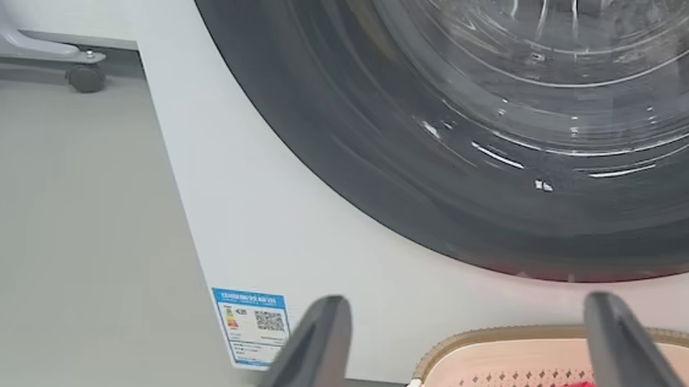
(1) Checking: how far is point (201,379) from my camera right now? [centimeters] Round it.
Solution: 59 cm
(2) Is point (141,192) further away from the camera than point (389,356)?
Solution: Yes
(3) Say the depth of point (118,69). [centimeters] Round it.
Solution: 102 cm
